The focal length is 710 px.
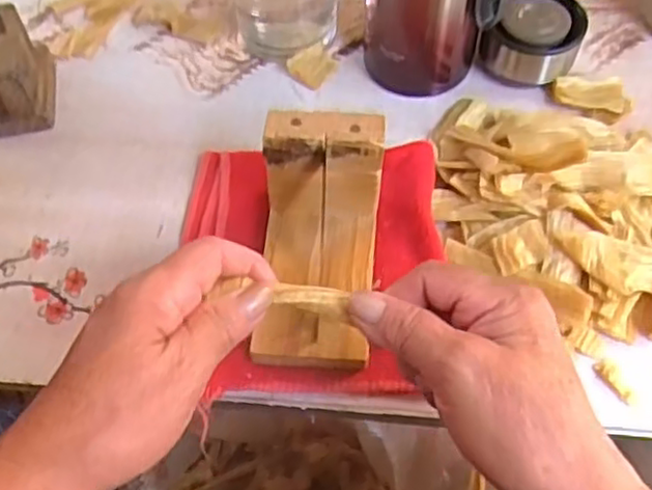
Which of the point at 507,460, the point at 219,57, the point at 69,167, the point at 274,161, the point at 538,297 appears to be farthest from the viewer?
the point at 219,57

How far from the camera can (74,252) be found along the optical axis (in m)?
0.42

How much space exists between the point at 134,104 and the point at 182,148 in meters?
0.06

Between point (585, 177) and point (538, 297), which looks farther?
point (585, 177)

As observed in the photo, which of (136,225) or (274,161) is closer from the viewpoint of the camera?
(274,161)

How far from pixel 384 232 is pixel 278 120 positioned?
0.326 feet

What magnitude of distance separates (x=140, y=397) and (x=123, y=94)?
0.948 feet

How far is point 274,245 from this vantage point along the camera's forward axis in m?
0.39

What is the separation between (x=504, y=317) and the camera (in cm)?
27.8

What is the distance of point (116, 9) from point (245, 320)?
33.5 cm

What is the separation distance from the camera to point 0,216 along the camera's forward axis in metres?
0.44

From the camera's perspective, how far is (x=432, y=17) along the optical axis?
1.438 ft

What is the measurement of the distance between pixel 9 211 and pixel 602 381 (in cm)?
35.9

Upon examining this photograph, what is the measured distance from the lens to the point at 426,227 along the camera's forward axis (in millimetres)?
402

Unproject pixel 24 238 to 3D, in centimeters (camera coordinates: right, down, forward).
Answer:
(-18.3, -0.4, 42.8)

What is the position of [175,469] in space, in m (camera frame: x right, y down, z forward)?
(-0.125, 0.187, 0.588)

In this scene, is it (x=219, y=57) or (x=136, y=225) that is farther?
(x=219, y=57)

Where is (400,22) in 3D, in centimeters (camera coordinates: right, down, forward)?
(4.7, -14.0, 44.6)

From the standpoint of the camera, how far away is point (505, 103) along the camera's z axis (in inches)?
18.60

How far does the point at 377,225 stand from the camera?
0.41 m

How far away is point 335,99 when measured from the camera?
47.9 centimetres

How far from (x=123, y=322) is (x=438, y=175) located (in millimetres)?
223

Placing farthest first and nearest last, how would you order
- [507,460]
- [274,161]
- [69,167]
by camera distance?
[69,167], [274,161], [507,460]
